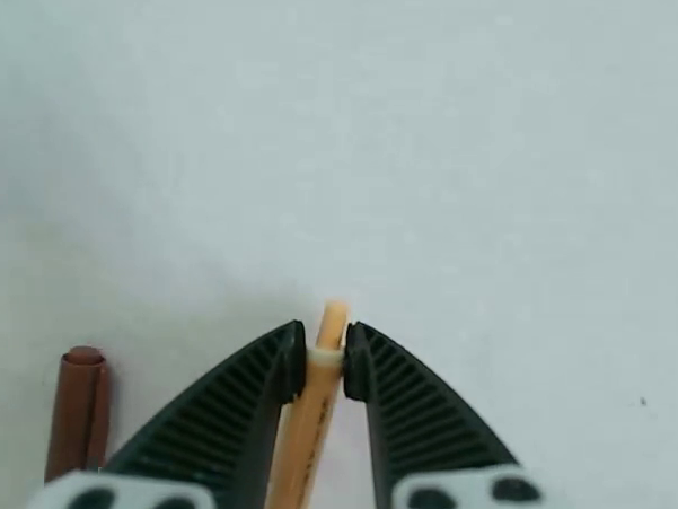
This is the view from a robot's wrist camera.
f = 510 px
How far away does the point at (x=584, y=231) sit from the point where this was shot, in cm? ~16.0 cm
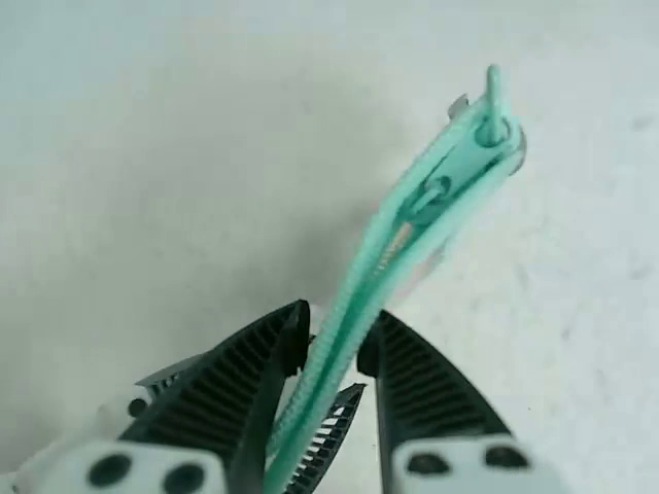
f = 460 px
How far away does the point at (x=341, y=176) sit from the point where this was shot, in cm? ~32.7 cm
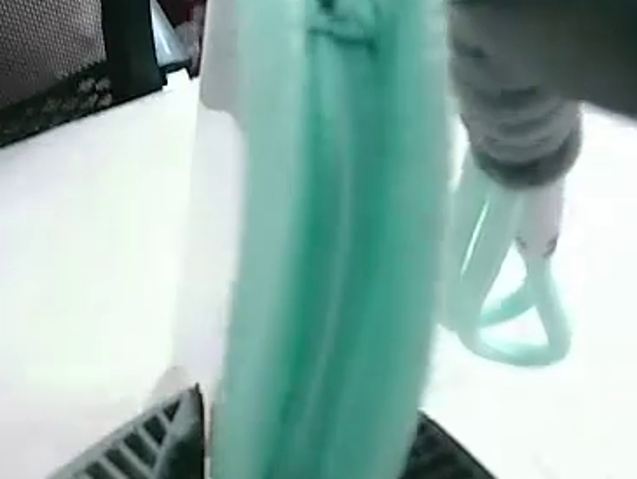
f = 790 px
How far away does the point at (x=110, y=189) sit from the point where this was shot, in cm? ~38.6 cm
